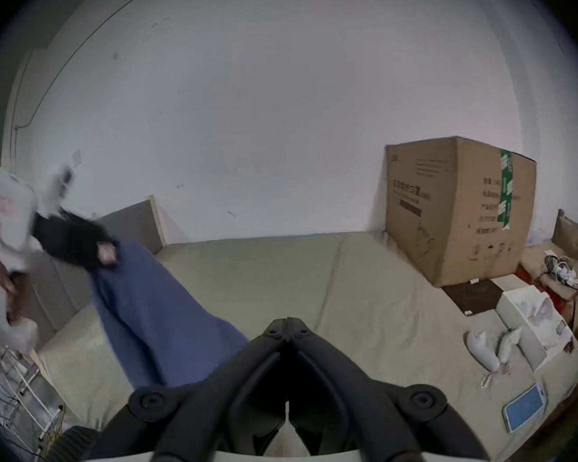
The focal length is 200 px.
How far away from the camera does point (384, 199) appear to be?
41.67 inches

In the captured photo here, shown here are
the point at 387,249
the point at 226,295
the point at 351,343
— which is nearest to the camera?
the point at 351,343

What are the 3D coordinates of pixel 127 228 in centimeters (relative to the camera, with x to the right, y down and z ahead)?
(-96.9, -2.9, 91.4)

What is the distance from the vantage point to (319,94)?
89.8 cm

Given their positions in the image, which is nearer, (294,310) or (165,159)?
(294,310)

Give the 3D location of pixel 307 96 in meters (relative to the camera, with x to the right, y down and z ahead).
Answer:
(0.105, -0.732, 0.908)

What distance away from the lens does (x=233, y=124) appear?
991 mm

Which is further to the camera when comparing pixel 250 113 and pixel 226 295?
pixel 250 113

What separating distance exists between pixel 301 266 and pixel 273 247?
10.30 inches

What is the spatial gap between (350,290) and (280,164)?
75.8 centimetres

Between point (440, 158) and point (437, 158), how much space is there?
19 millimetres

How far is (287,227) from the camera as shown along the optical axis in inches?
45.84

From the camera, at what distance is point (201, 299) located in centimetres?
62.1

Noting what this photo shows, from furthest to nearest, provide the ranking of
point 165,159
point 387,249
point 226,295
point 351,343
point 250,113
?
1. point 165,159
2. point 250,113
3. point 387,249
4. point 226,295
5. point 351,343

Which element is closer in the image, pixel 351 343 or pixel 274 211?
pixel 351 343

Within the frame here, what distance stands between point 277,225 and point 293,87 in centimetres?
81.0

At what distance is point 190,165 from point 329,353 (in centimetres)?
128.5

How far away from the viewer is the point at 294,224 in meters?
1.154

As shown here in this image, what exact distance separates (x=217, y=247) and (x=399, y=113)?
4.319 feet

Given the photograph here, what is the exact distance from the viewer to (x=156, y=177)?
112.6cm

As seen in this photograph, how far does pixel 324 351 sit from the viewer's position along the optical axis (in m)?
0.072

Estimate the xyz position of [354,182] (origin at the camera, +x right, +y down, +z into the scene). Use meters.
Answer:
(0.368, -0.272, 1.047)

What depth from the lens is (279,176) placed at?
3.521 feet
